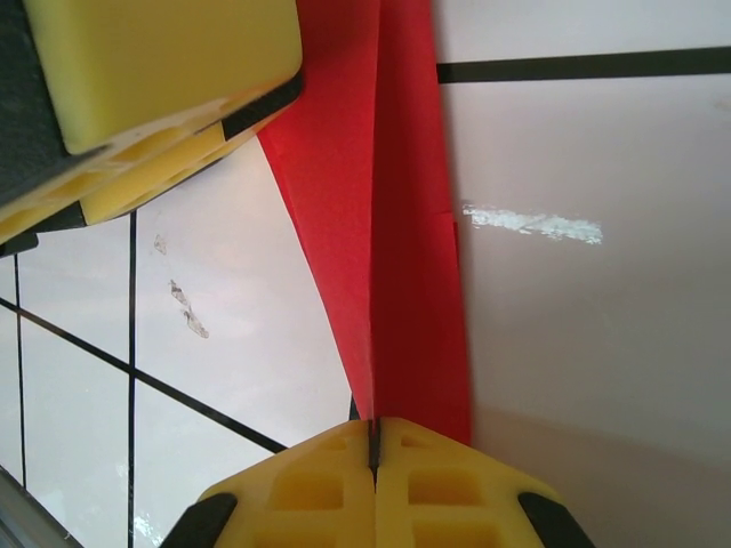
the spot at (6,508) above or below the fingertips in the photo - below
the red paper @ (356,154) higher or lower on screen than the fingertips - higher
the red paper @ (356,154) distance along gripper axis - 0.03m
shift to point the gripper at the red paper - left by 0.00m / up by 0.05m
